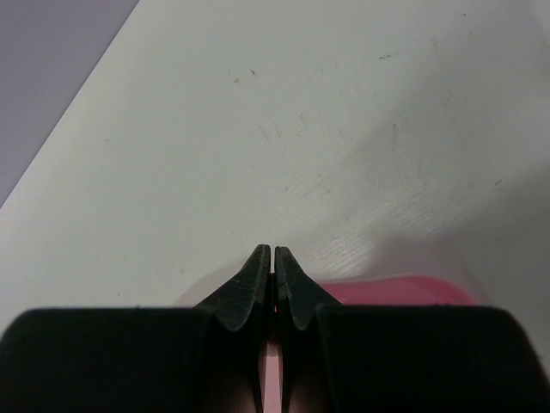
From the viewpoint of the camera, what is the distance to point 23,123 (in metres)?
0.408

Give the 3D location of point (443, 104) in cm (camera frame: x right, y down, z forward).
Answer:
(9.8, -5.8, 19.4)

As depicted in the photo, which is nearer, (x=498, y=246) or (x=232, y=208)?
(x=498, y=246)

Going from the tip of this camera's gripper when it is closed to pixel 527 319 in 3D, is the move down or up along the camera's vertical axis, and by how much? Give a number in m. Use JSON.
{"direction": "down", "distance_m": 0.039}

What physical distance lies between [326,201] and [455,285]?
0.091 metres

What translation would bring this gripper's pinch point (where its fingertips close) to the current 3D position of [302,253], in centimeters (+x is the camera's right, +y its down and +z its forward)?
(2.3, 1.5, 8.9)

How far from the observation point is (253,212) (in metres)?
0.262

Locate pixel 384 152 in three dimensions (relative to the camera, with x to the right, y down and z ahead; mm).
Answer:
(70, -33, 211)

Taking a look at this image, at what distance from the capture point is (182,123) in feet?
1.006

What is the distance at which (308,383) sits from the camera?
0.047 metres

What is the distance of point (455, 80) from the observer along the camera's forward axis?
0.191 meters

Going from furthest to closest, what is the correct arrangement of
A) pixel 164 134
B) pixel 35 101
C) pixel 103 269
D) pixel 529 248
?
pixel 35 101, pixel 103 269, pixel 164 134, pixel 529 248

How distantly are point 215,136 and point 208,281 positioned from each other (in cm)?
12.2

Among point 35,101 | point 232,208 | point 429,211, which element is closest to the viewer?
point 429,211

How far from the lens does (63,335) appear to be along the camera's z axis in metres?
0.032

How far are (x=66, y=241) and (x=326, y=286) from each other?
13.18 inches

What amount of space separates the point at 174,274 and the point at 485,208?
24.6 cm

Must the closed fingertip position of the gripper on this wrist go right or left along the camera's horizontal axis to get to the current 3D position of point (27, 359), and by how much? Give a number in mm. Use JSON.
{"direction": "left", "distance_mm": 19}

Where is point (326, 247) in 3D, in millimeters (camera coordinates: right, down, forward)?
(36, 28, 229)

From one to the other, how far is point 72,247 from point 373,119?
36.6 cm

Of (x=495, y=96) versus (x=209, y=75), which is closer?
(x=495, y=96)

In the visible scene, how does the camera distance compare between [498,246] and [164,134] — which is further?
[164,134]

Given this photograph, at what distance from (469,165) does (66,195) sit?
0.422 meters

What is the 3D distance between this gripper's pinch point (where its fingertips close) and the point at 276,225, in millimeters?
101

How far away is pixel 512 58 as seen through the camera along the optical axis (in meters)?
0.177

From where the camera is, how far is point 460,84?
7.46 inches

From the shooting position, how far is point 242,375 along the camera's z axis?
0.061 meters
